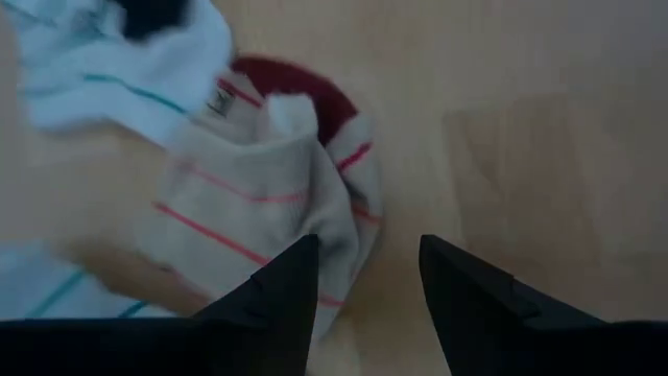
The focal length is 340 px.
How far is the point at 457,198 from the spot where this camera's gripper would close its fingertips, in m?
0.035

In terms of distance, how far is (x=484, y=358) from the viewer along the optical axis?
68mm

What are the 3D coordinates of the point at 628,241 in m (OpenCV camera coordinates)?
(0.094, 0.016, 0.108)

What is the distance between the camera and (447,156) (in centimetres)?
11.8

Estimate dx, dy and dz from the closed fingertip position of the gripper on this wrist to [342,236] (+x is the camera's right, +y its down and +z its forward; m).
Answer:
(-0.009, -0.004, 0.001)

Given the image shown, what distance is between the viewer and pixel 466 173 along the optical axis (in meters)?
0.117

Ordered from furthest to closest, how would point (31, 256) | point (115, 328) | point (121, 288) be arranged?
point (121, 288) > point (31, 256) > point (115, 328)

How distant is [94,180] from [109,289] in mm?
43

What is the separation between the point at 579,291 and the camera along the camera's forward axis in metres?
0.109

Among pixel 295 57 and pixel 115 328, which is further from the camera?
pixel 295 57

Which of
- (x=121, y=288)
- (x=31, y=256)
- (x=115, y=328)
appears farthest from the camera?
(x=121, y=288)

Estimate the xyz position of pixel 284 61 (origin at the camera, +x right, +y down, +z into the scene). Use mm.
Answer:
(-20, -49, 127)

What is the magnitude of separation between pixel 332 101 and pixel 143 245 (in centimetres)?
8.9

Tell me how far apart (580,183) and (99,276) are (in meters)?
0.177

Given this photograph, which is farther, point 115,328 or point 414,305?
point 414,305

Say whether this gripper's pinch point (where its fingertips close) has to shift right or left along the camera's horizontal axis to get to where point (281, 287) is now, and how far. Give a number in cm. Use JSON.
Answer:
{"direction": "left", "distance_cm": 2.2}

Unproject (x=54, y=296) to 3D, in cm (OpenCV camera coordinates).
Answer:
(-8.5, 3.2, 10.1)

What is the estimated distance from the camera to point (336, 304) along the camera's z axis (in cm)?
11.2

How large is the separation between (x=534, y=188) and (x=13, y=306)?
6.35 inches

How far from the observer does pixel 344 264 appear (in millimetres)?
112

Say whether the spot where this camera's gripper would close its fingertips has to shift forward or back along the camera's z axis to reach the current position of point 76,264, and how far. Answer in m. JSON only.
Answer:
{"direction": "forward", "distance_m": 0.022}

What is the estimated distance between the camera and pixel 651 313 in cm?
10.5

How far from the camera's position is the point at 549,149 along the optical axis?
0.374ft

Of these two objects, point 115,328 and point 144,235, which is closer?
point 115,328

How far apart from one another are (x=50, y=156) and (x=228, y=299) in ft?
0.413

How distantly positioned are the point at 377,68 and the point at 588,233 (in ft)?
0.297

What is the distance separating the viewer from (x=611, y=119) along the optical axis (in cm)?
11.3
